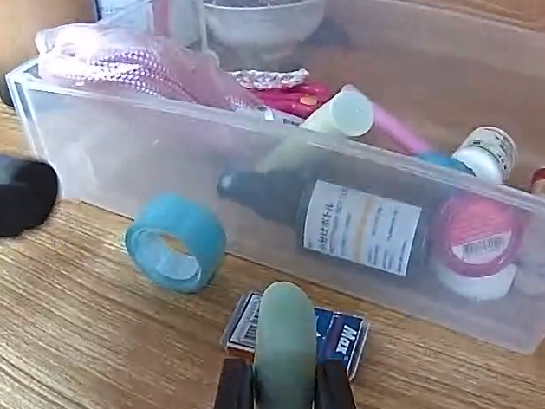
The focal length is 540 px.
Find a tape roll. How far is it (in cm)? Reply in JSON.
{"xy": [173, 239], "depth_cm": 20.7}
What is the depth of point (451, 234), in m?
0.171
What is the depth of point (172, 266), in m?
0.214
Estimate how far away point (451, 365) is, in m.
0.192
